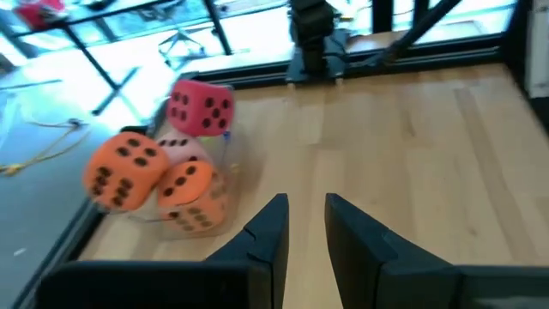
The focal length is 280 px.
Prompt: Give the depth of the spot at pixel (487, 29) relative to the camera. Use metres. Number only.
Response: 0.59

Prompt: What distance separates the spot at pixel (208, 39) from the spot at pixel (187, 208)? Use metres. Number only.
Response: 3.08

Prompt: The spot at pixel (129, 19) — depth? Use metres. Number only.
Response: 3.26

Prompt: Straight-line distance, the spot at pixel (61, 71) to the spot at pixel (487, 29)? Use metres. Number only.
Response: 4.16

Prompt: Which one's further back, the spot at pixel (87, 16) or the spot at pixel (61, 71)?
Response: spot at pixel (61, 71)

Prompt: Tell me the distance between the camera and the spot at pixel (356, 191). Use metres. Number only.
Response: 0.44

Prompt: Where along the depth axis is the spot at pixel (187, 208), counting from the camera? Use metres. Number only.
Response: 0.39

